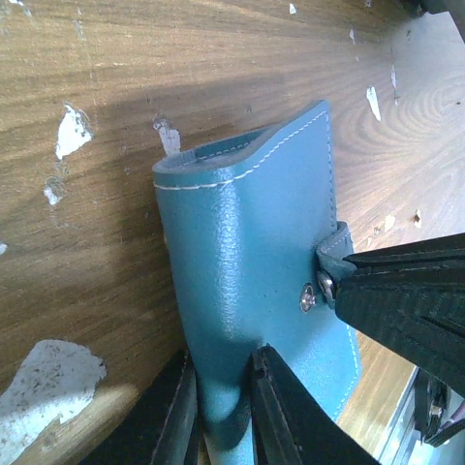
(1) what correction lines the end effector up with the blue cover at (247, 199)? horizontal and vertical
Give it in inches.
Solution: Move 0.2 inches right and 1.9 inches up.
(2) Looking at this photo, what's the depth of the blue cover in inches?
Solution: I'd estimate 2.8 inches.
